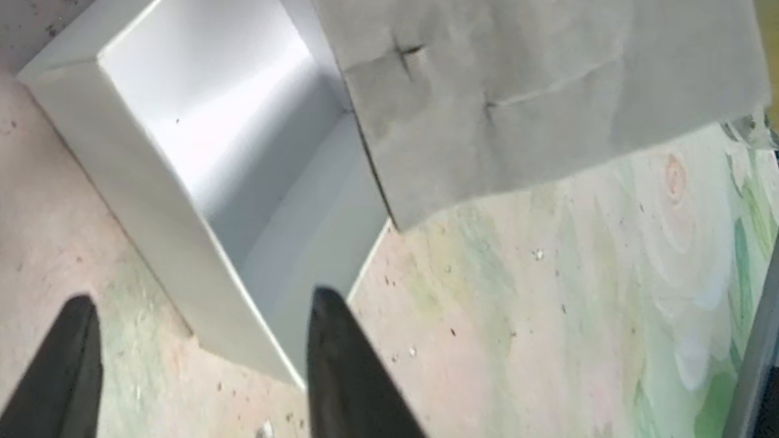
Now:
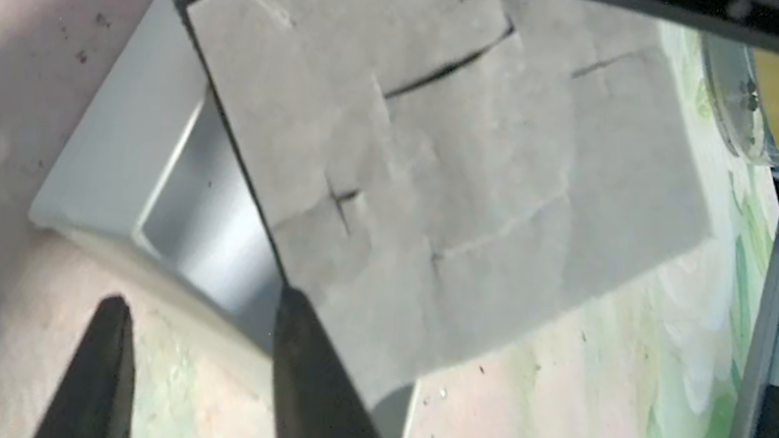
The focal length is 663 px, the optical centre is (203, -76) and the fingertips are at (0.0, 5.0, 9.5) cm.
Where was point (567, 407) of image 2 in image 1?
[546, 374]
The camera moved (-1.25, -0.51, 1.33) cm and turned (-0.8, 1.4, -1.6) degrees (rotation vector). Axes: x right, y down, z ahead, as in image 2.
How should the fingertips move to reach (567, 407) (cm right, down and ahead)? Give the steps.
In image 1: (546, 374)
Lens distortion: small
With the camera's turn undone = (546, 374) rotated by (0.8, -1.4, 1.6) degrees = (510, 364)
Parallax in x = 510 - 567 = -57 px
Pixels from centre = 510 - 203 = 307 px
Depth = (focal length * move right - pixels from centre * move ahead) / parallax = (663 * (-1.25) - 307 * 1.33) / (-57) = (-828.75 - 408.31) / (-57) = -1237.06 / (-57) = 21.7 cm
Right of the camera ~ 12.0 cm
Down from the camera ~ 14.8 cm
Offset = (right, down, depth) - fingertips = (12.0, 14.8, 21.7) - (0.0, 5.0, 9.5) = (12.0, 9.8, 12.2) cm
Between the fingers? no
